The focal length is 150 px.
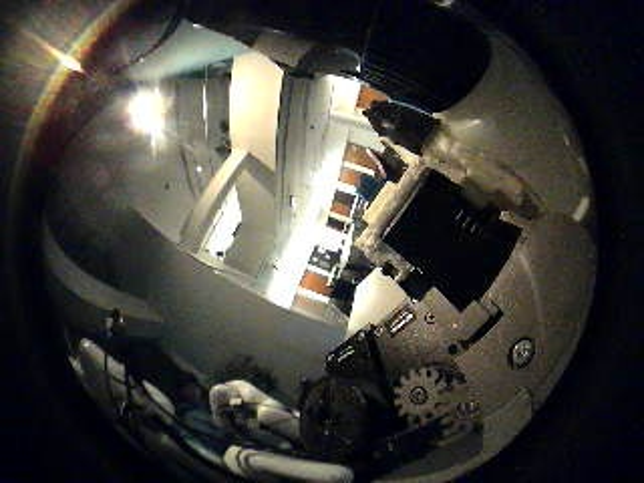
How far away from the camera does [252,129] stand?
288.7 cm

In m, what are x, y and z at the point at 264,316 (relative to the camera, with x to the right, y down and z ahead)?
(-0.833, 1.191, 2.076)

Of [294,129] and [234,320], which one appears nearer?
[234,320]

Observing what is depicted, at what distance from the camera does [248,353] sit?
183.3 cm

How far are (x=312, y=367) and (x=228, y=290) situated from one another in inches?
69.78

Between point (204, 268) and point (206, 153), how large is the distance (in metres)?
3.56

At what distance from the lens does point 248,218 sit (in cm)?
459.3

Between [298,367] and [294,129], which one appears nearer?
[298,367]

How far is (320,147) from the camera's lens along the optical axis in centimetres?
513.1

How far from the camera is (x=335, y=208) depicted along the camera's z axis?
6.74 meters

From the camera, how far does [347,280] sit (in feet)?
9.18

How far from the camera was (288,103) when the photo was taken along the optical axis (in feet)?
8.56

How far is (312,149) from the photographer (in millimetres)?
4658

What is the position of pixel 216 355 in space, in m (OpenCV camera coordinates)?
(-1.670, 1.893, 1.748)

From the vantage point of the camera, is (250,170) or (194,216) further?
(250,170)

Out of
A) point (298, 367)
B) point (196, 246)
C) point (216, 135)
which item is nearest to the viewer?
point (298, 367)

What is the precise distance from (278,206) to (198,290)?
2842 mm

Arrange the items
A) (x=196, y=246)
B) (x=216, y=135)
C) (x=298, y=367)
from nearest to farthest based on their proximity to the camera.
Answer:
(x=298, y=367)
(x=196, y=246)
(x=216, y=135)

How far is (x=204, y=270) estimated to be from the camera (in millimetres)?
2270

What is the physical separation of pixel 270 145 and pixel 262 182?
926 mm

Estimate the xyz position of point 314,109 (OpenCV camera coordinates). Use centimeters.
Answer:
(-14.4, -379.2, 365.8)

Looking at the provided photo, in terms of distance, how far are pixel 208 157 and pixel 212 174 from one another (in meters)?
0.54

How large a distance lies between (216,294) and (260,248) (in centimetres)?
252.5
